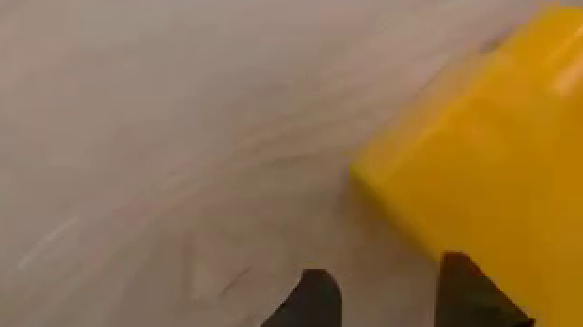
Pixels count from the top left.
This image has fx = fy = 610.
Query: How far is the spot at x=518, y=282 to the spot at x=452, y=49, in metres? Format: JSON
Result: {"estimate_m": 0.056}
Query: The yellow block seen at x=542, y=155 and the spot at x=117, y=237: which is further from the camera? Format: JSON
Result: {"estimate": "spot at x=117, y=237"}
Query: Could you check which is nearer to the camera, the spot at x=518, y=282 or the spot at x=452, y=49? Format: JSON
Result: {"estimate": "spot at x=518, y=282"}
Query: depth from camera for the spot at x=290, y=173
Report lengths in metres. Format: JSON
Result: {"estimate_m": 0.148}
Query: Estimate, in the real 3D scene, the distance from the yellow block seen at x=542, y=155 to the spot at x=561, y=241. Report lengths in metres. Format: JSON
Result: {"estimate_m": 0.018}
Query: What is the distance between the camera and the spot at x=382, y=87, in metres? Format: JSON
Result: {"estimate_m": 0.147}
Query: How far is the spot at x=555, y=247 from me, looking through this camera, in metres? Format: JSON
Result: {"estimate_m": 0.122}
